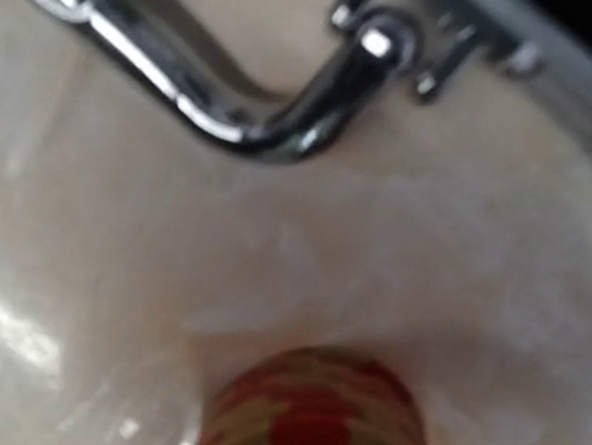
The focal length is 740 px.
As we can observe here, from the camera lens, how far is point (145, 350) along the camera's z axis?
131mm

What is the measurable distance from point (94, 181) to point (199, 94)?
0.086ft

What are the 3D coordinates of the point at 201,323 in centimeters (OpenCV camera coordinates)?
(-1.7, 1.8, 13.0)

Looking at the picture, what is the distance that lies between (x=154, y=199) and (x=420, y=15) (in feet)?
0.184

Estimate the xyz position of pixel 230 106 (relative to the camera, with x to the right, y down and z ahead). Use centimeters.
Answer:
(-1.0, -1.8, 11.6)

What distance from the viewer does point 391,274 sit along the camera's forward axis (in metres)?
0.130

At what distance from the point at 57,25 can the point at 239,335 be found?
63 millimetres

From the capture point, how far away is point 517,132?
127 millimetres

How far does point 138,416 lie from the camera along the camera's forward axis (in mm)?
133

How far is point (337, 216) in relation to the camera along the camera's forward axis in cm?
12.8

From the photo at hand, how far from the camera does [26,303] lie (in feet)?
0.421

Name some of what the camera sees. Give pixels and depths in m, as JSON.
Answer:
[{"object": "chrome handle", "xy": [200, 71], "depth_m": 0.116}]

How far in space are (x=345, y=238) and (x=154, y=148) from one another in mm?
37

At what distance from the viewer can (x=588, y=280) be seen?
0.132 metres

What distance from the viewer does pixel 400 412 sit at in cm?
11.7
